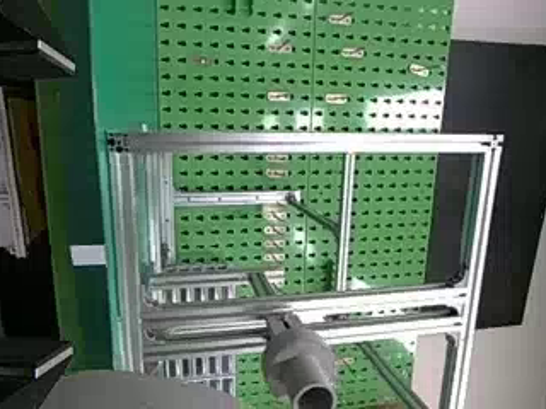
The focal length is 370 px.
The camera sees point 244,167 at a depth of 4 feet.
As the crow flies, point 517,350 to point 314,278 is 4 feet.
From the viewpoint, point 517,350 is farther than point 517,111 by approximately 1 foot.
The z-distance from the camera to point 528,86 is 5 feet.
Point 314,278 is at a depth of 5 feet.
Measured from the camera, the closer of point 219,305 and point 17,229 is point 219,305.
